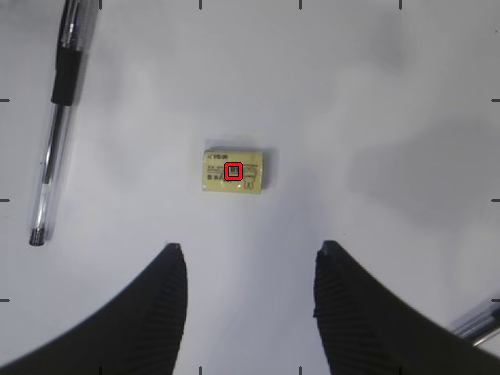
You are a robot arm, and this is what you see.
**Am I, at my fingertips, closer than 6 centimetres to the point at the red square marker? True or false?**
false

